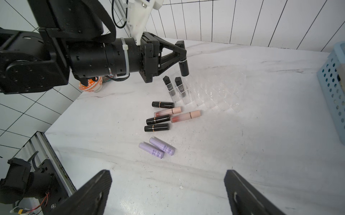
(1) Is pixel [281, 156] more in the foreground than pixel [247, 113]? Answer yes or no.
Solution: yes
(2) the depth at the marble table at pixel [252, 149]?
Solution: 28.9 cm
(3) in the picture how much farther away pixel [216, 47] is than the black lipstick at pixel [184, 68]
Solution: 22.2 cm
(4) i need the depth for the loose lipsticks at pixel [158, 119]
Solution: 39.1 cm
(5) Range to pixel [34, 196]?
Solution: 36.6 cm
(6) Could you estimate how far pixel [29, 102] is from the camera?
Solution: 51.8 cm
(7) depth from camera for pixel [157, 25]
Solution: 67.7 cm
